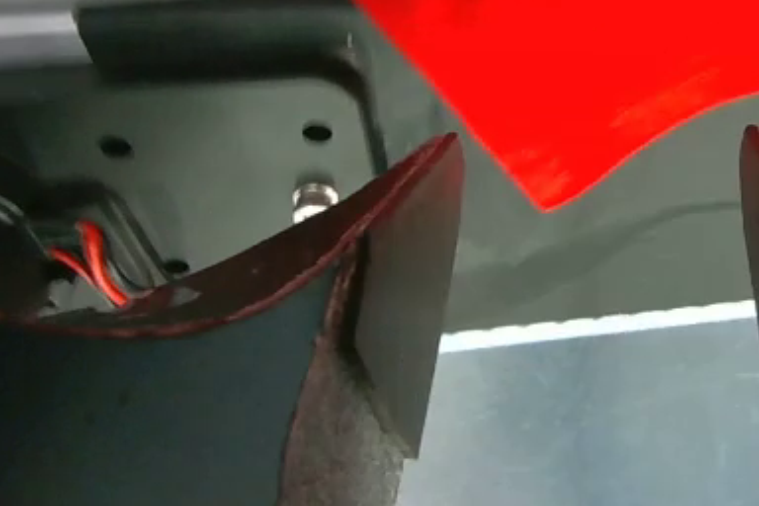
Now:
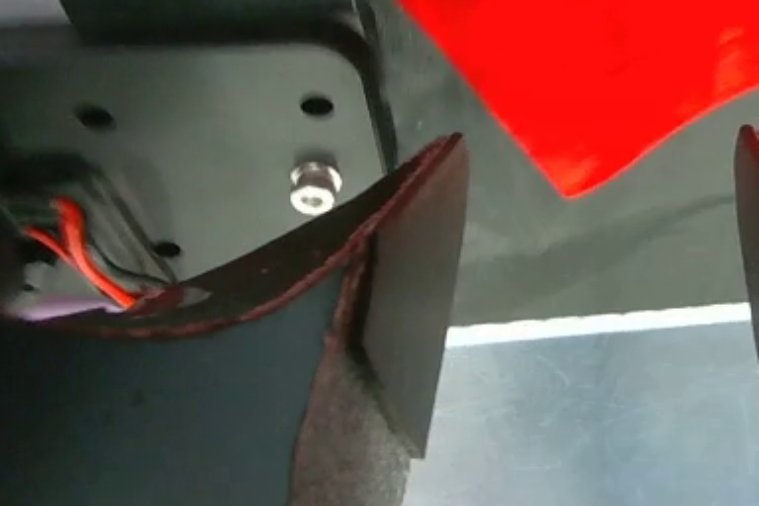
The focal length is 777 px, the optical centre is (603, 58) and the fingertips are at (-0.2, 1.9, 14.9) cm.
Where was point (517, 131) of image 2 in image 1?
[496, 150]
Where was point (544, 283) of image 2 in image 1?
[523, 291]
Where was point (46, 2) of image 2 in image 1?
[72, 45]
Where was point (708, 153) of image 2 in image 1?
[673, 166]
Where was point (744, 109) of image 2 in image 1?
[714, 122]
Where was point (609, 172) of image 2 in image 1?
[584, 185]
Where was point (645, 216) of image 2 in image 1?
[616, 226]
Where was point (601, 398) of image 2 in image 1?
[579, 400]
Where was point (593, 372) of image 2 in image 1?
[571, 375]
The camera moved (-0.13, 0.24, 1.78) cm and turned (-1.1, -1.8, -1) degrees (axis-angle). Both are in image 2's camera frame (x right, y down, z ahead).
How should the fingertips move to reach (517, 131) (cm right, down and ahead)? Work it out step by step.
Match in image 1: (496, 150)
Lens distortion: small
With the camera's turn undone = (496, 150) rotated by (1.1, 1.8, 1) degrees = (520, 133)
Shift in x = 520 - 517 = 3 px, too small to triangulate
Estimated depth ~ 16.3 cm
Right of the camera = (x - centre x) * depth / focal length = (517 - 603) * 16.3 / 777 = -1.8 cm
Down from the camera = (y - centre y) * depth / focal length = (131 - 58) * 16.3 / 777 = 1.5 cm
Offset = (right, down, depth) - fingertips = (-1.8, 1.5, 16.3) - (-0.2, 1.9, 14.9) = (-1.6, -0.4, 1.4) cm
Between the fingers? maybe
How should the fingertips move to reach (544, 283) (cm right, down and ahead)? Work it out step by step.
Match in image 1: (523, 291)
Lens distortion: small
With the camera's turn undone = (523, 291) rotated by (1.1, 1.8, 1) degrees = (544, 273)
Shift in y = 273 - 283 = -10 px
Pixels from centre = 273 - 58 = 215 px
Depth = (focal length * move down - pixels from centre * move ahead) / shift = (777 * 0.24 - 215 * 1.78) / (-10) = (186.48 - 382.7) / (-10) = -196.22 / (-10) = 19.6 cm
Right of the camera = (x - centre x) * depth / focal length = (544 - 603) * 19.6 / 777 = -1.5 cm
Down from the camera = (y - centre y) * depth / focal length = (283 - 58) * 19.6 / 777 = 5.7 cm
Offset = (right, down, depth) - fingertips = (-1.5, 5.7, 19.6) - (-0.2, 1.9, 14.9) = (-1.3, 3.8, 4.7) cm
Between the fingers? no
